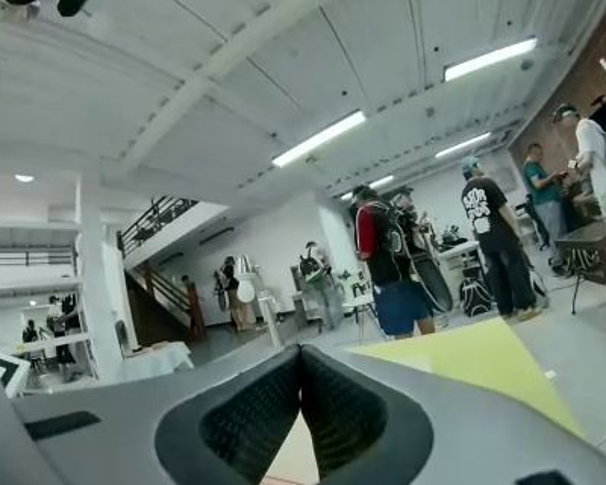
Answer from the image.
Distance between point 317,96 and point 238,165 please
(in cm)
Around 159.7 centimeters.
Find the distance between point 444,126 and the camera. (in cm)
364.8 centimeters from the camera.
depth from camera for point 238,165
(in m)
The camera is 3.309 meters from point 238,165.
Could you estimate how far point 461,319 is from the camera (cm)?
Point 461,319 sits about 236.4 centimeters away.
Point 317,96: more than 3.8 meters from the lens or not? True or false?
False
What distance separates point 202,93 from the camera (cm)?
163.5 centimeters or so.
